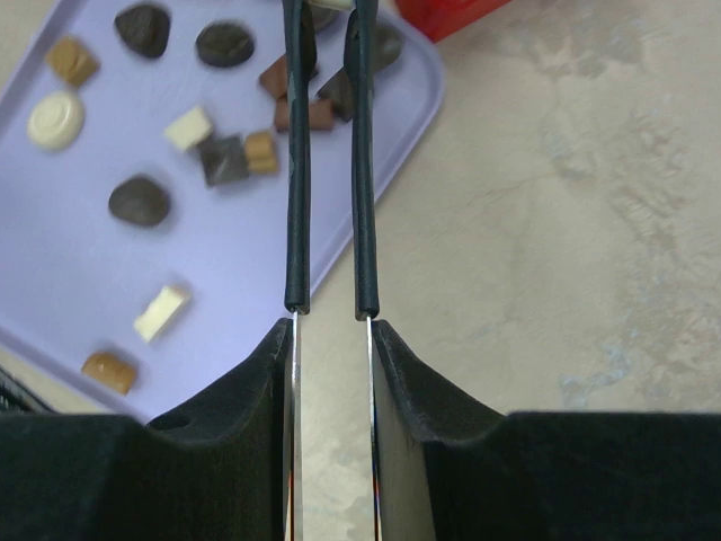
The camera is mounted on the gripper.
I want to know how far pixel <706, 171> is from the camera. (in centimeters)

34.2 centimeters

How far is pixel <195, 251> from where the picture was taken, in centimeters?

31.1 centimeters

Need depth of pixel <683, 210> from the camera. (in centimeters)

34.4 centimeters

